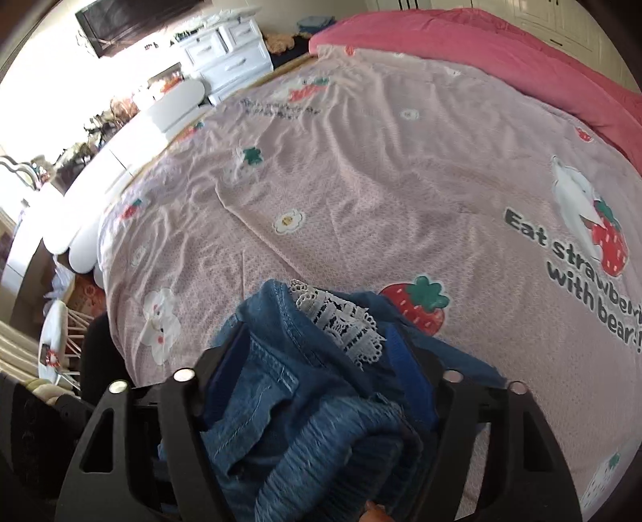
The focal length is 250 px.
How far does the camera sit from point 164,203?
352 millimetres

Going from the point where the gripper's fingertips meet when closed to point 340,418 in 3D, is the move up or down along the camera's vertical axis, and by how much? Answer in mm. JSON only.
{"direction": "down", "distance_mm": 33}

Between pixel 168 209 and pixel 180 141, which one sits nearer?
pixel 168 209

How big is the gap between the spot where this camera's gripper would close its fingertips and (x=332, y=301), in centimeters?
4.2

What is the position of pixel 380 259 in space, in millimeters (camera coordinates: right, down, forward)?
(54, -5, 210)

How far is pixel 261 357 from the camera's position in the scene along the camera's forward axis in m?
0.142

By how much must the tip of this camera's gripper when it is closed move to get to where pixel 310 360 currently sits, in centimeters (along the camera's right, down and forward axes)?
(-0.6, 1.8, 0.4)

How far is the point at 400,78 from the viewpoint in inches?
14.16

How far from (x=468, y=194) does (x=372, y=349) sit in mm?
187

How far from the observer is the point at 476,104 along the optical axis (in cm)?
27.7

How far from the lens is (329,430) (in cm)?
9.2

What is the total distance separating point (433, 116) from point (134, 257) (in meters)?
0.509

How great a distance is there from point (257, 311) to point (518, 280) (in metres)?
0.212

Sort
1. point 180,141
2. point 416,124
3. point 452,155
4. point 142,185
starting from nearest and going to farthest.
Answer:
point 452,155, point 416,124, point 142,185, point 180,141

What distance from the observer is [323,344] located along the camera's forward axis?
135 millimetres

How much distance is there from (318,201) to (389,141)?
12.8cm

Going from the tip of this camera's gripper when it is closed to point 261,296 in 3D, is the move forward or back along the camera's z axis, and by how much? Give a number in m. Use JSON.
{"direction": "forward", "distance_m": 0.035}

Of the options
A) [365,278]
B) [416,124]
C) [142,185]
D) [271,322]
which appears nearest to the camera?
[271,322]

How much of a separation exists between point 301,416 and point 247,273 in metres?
0.154

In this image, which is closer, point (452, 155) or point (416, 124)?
point (452, 155)

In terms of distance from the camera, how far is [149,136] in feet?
3.052

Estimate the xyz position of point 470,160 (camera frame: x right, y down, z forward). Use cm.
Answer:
(18.0, -12.3, 23.3)

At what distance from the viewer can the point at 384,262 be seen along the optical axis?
0.681 feet

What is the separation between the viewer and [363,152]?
278 millimetres

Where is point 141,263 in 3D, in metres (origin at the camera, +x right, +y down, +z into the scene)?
(-0.262, -0.002, 0.297)

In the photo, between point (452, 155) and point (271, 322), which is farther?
point (452, 155)

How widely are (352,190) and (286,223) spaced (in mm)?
80
